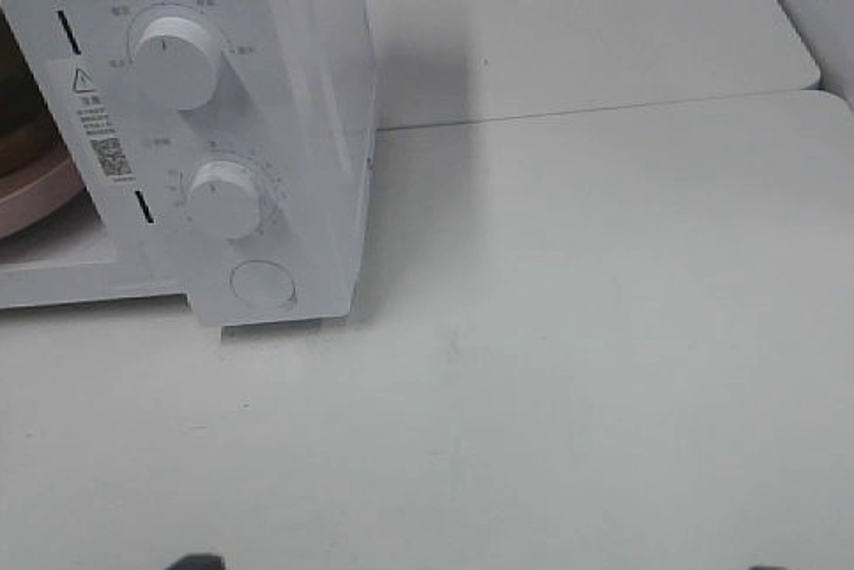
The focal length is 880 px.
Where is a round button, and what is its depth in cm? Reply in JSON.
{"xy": [177, 53], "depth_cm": 38.9}
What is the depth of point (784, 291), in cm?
53.3
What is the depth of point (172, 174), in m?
0.447
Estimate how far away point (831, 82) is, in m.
0.697
